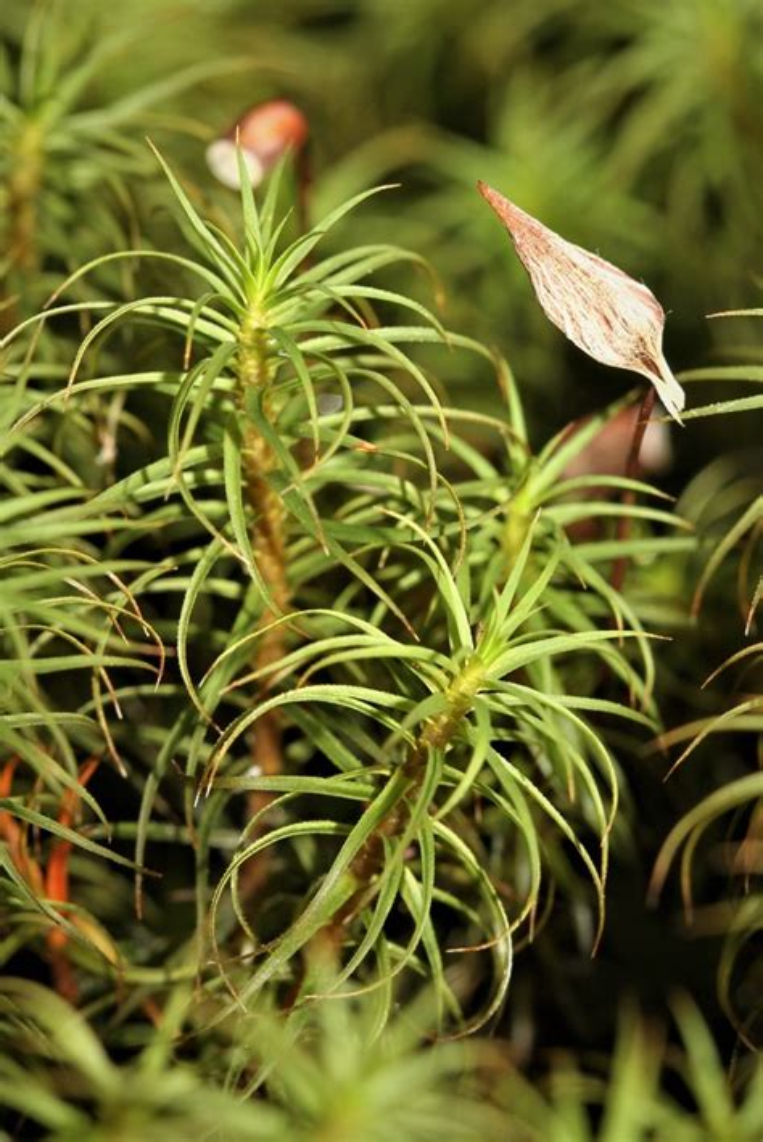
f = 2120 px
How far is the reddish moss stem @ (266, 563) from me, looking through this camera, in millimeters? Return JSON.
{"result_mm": 72}
